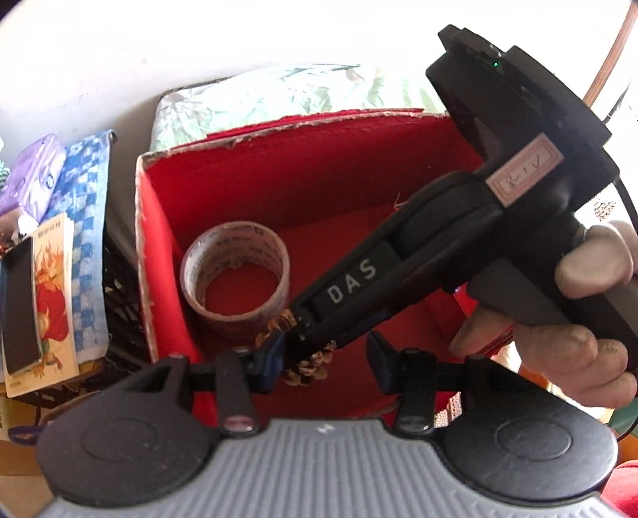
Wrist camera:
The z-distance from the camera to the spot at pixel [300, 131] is 20 centimeters.
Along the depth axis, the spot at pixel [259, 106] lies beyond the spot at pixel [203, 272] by 18 centimeters.
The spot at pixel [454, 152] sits 28 centimeters from the camera.
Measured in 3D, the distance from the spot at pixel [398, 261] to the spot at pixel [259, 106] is 43 centimeters.
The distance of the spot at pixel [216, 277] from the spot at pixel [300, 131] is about 15 centimeters.
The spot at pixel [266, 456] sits 5 centimeters from the camera.
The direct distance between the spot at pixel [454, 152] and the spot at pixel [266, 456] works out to 31 centimeters.
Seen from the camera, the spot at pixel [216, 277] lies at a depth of 26 centimeters.
